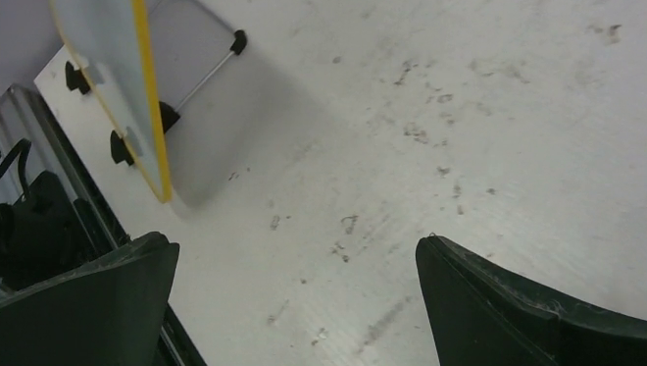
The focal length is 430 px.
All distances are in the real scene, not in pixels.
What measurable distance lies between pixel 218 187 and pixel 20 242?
17.2cm

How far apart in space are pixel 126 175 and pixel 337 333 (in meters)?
0.263

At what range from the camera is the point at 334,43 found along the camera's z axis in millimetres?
366

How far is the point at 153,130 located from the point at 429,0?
0.236m

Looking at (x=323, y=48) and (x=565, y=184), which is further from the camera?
(x=323, y=48)

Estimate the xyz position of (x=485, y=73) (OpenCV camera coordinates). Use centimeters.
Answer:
(11.4, -7.7, 30.5)

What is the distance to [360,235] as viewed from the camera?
29.5cm

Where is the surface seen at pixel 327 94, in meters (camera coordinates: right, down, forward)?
(0.003, -0.072, 0.350)

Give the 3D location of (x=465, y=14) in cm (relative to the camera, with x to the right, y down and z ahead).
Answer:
(10.7, -12.8, 32.8)

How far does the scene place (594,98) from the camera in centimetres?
27.1

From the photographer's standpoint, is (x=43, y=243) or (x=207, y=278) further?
(x=43, y=243)

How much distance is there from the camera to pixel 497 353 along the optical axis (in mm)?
92

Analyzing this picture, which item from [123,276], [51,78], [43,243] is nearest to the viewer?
[123,276]

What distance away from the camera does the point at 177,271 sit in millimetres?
343

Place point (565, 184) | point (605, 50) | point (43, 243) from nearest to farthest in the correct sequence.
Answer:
point (565, 184)
point (605, 50)
point (43, 243)

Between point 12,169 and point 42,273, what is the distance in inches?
7.43

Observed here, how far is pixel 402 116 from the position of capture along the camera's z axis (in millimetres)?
317

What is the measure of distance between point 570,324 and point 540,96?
249 mm

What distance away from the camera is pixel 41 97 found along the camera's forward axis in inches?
21.20

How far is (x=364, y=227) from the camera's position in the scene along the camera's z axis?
0.972ft

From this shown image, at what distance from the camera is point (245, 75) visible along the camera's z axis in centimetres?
39.3

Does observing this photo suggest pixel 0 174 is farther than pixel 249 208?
Yes

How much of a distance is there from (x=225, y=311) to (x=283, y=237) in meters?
0.070
